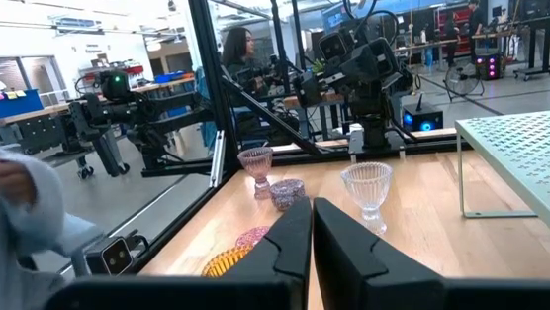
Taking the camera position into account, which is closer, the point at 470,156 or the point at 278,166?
the point at 470,156

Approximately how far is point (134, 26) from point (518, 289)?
5.296 m

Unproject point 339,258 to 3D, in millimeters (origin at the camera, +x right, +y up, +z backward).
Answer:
(15, -23, -71)

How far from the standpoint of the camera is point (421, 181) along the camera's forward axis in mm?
578

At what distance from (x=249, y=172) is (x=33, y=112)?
2.870m

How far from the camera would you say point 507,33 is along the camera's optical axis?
175.84 inches

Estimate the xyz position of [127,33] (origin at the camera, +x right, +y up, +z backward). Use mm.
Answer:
(-2087, 1720, -4564)

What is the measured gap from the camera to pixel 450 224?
1.419 feet

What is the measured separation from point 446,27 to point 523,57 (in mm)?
1287

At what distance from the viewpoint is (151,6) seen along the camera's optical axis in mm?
4619

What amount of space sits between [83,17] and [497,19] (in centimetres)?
570.3

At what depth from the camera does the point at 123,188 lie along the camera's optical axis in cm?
350.7

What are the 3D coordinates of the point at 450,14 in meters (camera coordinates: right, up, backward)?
(2.466, 1.970, -4.401)

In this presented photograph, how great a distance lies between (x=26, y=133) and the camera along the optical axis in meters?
2.694

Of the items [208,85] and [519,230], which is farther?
[208,85]

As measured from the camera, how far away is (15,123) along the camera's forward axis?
2646 millimetres

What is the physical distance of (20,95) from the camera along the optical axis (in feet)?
8.609

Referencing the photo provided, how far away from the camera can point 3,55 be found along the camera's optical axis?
3.952 metres

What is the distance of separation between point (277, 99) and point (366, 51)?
161.2 centimetres

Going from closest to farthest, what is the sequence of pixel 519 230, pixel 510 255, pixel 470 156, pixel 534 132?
pixel 534 132, pixel 510 255, pixel 519 230, pixel 470 156

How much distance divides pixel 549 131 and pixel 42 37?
17.162 feet

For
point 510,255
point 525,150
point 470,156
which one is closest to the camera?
point 525,150
